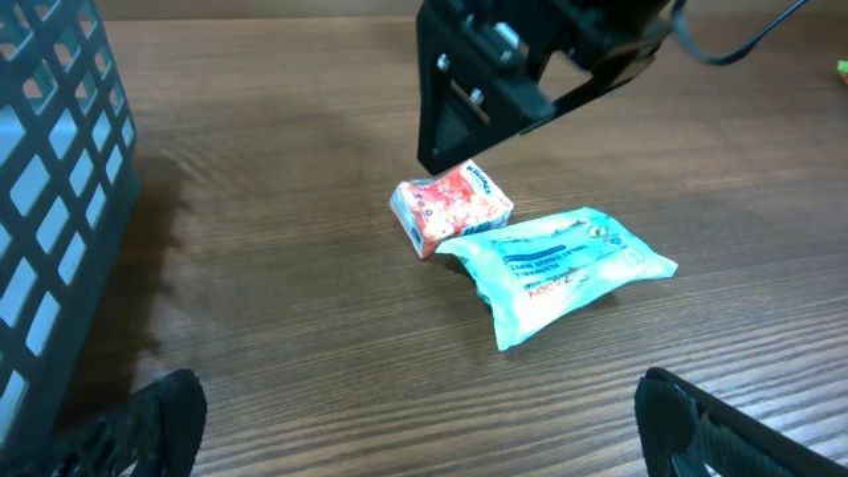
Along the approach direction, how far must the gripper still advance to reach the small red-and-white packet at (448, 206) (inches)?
7.7 in.
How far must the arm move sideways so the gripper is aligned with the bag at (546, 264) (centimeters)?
7.4 cm to the right.
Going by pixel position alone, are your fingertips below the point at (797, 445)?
No.
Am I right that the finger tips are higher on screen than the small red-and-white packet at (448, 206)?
No.
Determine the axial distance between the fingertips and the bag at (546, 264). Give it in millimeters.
158 mm.
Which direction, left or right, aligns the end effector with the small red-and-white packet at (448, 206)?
Right.
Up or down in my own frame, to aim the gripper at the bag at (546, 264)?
Down.
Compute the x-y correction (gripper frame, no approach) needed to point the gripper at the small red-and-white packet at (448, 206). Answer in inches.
0.6 in to the right, 1.3 in down.
